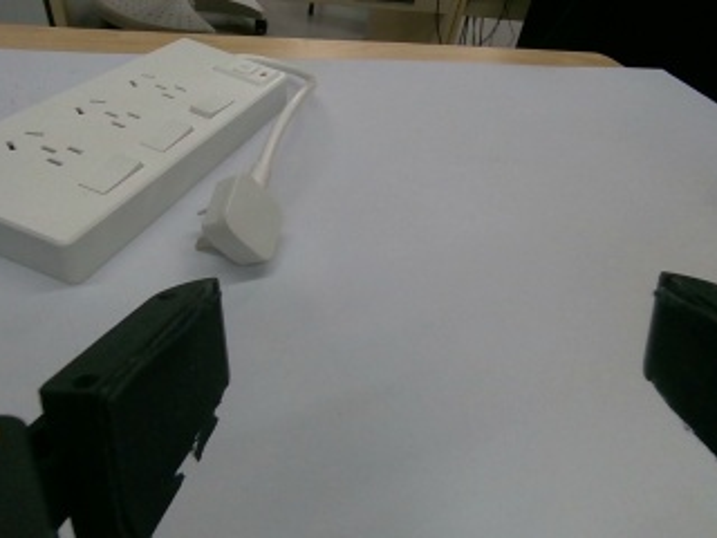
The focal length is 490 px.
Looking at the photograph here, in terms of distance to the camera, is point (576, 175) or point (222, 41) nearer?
point (576, 175)

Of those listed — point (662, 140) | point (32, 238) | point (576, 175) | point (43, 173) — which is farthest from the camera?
point (662, 140)

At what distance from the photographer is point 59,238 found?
8.26 inches

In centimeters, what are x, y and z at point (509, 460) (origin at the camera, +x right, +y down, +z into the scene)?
(6.3, 8.0, 20.0)

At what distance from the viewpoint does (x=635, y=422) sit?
0.736 ft

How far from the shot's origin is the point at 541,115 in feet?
1.510

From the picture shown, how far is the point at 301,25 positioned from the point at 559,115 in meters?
2.019

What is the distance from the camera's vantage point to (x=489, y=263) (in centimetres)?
29.0

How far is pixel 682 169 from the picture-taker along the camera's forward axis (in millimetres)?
439

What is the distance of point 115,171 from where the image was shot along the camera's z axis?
0.243 metres

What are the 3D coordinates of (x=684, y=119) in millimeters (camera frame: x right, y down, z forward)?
(374, -171, 533)

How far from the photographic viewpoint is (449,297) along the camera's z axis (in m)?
0.263

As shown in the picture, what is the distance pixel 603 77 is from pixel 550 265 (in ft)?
1.344

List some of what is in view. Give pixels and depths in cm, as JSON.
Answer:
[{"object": "strip", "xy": [95, 144], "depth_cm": 25.6}]

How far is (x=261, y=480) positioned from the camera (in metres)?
0.178

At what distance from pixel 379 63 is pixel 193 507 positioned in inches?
16.44

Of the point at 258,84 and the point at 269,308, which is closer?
the point at 269,308

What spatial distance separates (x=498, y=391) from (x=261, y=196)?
0.149 meters
